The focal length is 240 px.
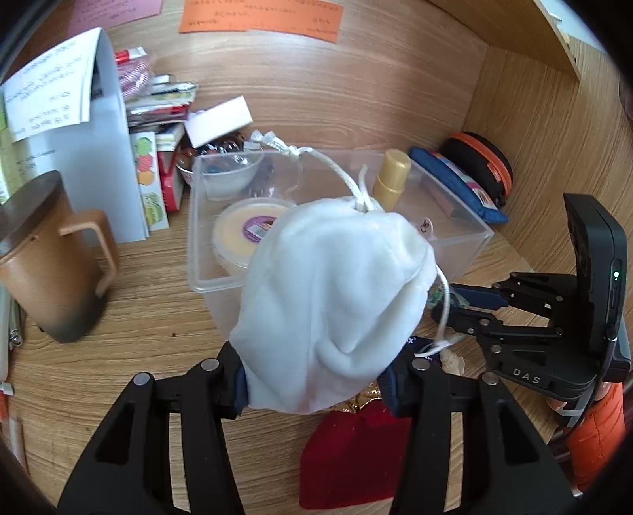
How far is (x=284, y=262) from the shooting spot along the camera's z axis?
0.070m

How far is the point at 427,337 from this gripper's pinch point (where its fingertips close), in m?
0.119

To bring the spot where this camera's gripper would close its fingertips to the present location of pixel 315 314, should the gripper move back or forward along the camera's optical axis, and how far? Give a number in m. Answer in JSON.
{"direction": "back", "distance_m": 0.058}

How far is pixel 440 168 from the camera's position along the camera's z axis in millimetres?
352

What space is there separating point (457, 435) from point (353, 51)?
0.447 meters

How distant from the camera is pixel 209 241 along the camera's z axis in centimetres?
13.8

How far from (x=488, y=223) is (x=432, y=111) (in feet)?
0.773

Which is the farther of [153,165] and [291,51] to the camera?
[291,51]

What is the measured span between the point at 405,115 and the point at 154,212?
0.407 m

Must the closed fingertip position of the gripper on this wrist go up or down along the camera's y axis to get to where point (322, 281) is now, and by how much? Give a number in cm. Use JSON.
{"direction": "up", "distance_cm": 2.7}

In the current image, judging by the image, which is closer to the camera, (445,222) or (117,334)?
(117,334)

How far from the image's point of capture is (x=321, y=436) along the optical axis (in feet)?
0.373

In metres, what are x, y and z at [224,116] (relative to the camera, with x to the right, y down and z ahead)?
(-0.097, -0.148, 0.213)

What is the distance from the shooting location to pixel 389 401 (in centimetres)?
7.0

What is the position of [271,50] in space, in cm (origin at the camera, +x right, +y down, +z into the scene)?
(-5.7, -26.2, 22.3)

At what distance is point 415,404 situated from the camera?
6.3 centimetres

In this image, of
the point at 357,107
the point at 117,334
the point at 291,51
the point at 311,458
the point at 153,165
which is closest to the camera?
the point at 311,458

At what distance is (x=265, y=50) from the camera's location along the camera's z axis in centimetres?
22.0

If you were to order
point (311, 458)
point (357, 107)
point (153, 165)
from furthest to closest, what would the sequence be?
point (357, 107)
point (153, 165)
point (311, 458)

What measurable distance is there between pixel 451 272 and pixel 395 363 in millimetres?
184

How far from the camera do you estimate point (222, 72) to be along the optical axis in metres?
0.224

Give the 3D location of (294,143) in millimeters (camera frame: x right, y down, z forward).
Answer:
(-34, -168, 334)

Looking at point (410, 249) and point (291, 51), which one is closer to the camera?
point (410, 249)

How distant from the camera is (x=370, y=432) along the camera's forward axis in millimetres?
112

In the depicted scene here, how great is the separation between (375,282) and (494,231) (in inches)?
17.06

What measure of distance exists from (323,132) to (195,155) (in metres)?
0.197

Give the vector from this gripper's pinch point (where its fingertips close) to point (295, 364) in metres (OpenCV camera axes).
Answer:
(-0.007, 0.001, -0.056)
